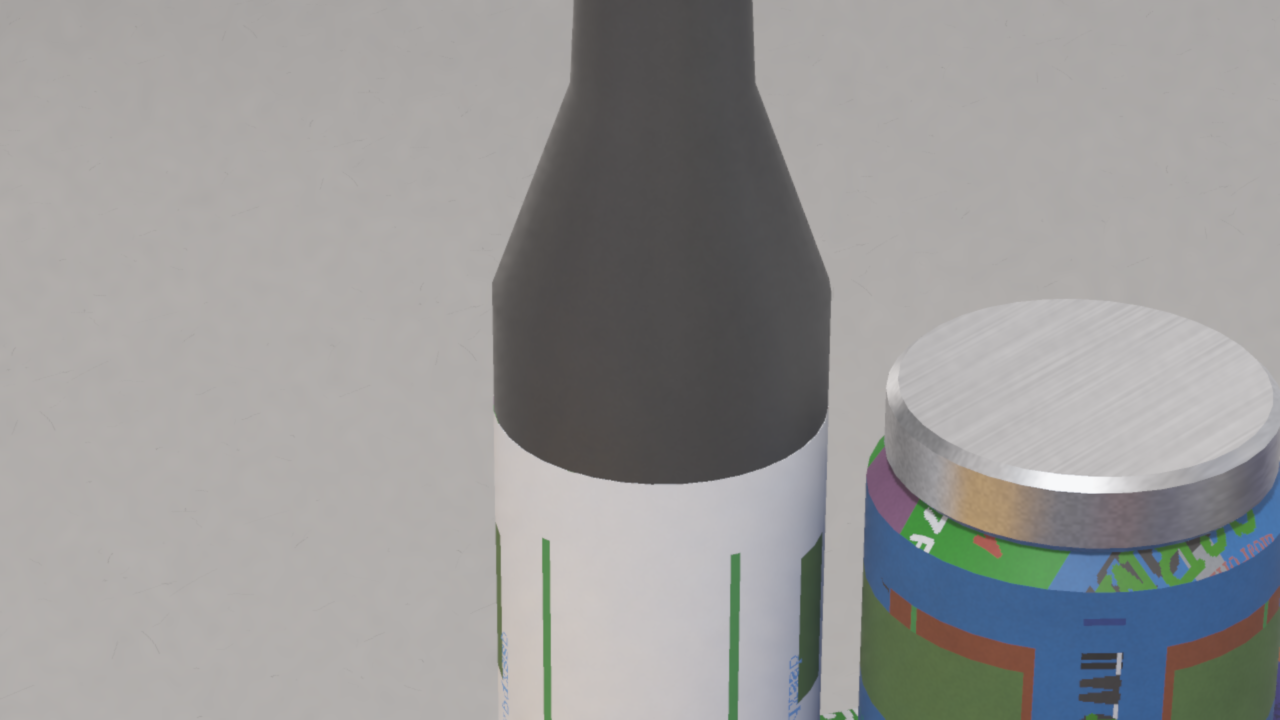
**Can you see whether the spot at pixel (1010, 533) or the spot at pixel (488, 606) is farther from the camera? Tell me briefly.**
The spot at pixel (488, 606), I'd say.

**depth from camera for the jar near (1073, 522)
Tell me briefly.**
0.68 m.

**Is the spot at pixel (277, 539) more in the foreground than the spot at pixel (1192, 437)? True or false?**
False

